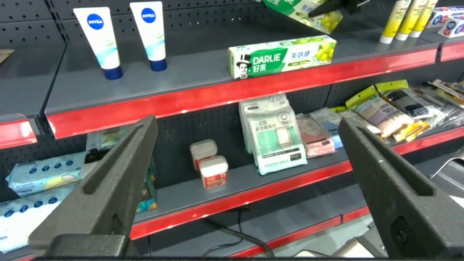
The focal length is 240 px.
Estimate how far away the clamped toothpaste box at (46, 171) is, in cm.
73.7
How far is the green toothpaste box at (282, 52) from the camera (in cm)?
45.6
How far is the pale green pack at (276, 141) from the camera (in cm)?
83.4
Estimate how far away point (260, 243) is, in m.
1.028
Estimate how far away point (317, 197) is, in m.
1.196
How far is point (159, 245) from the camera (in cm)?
101.6
